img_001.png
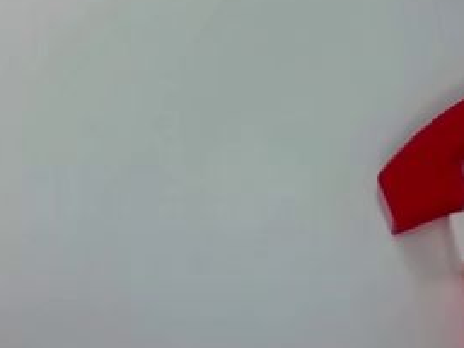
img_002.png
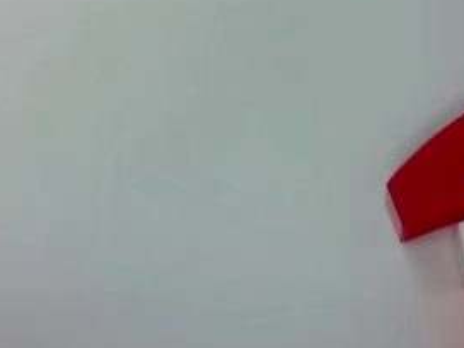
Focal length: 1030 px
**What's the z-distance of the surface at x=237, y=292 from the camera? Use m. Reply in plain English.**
Estimated at 0.209m.

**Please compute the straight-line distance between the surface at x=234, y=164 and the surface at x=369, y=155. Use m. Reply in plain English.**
Around 0.028m.

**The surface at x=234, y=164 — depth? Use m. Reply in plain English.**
Its depth is about 0.216m.

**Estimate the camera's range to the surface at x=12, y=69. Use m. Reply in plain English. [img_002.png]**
It's roughly 0.228m from the lens.

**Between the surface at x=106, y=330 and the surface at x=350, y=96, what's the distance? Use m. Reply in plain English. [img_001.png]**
~0.070m

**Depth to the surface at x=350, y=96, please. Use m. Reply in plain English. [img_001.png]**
0.217m from the camera.

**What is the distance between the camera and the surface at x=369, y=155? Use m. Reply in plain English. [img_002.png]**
0.213m.

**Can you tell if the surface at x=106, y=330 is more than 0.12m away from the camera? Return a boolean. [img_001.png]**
True

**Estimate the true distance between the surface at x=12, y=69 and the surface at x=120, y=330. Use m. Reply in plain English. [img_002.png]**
About 0.063m apart.

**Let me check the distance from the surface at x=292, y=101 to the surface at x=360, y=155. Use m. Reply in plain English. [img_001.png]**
Just about 0.019m.

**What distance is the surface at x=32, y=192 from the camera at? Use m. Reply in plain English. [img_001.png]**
Looks like 0.220m.

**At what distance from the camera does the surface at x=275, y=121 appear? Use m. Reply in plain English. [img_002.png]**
Maybe 0.218m.

